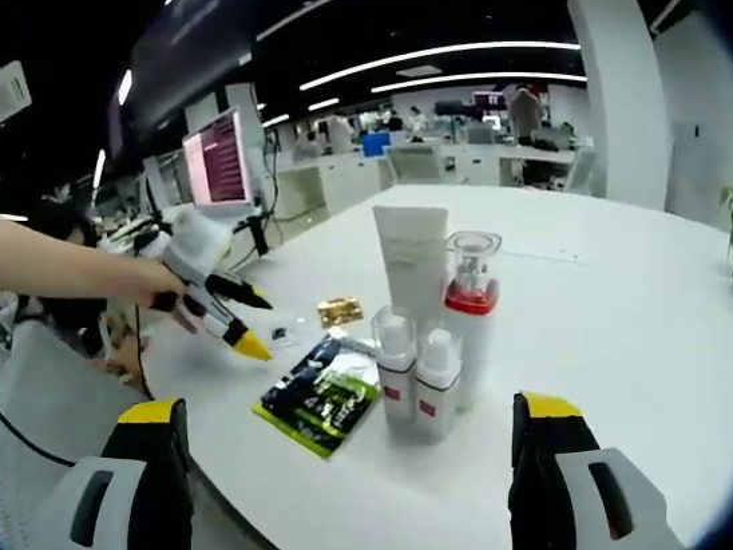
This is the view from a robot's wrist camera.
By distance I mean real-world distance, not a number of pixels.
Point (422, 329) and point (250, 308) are 36 cm apart.
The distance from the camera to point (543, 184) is 250 cm.
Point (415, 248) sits 21 cm from the camera.
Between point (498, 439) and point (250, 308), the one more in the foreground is point (498, 439).
